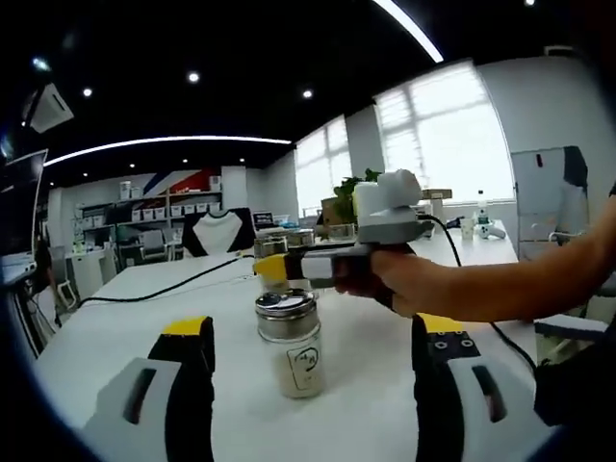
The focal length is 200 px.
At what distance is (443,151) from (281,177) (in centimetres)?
388.1

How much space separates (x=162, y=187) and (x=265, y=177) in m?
2.940

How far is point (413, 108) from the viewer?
213.7 centimetres

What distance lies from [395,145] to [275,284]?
9.337ft

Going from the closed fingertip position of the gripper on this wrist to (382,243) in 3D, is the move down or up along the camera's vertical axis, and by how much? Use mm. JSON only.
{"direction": "up", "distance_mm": 37}

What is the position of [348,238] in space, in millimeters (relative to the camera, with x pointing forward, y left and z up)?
(402, -69, -16)

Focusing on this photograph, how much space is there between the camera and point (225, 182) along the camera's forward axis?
4.819m

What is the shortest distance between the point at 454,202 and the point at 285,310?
250.5 centimetres

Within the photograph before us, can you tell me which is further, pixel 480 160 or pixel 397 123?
pixel 397 123

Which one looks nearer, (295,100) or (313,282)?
(313,282)

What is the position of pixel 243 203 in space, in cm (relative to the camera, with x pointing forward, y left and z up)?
(503.4, 186.0, 69.4)

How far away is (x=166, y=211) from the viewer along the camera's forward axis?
379.5cm

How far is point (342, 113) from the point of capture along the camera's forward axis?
10.260 ft

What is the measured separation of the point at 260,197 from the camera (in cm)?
540.2

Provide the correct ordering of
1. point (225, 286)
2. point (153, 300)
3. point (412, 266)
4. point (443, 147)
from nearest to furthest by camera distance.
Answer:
point (412, 266)
point (153, 300)
point (225, 286)
point (443, 147)

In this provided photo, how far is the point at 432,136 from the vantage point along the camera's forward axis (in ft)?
6.661

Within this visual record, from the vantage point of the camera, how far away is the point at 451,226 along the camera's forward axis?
1.089m

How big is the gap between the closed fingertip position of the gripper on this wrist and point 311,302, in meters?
0.009

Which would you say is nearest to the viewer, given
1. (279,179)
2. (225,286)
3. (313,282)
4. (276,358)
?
(276,358)

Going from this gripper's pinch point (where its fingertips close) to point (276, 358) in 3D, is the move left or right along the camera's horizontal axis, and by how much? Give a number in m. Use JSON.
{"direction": "left", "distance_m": 0.024}

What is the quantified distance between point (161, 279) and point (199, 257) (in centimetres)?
56.6

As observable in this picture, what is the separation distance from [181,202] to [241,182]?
169.4 cm

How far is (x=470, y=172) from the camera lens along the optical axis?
1731 millimetres

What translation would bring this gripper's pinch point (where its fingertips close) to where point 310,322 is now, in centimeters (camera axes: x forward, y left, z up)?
(0.5, 0.0, -1.3)

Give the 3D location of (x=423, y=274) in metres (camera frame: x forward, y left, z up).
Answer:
(0.166, -0.101, -0.041)

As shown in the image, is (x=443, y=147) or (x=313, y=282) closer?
(x=313, y=282)

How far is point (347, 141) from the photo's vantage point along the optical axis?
10.251 feet
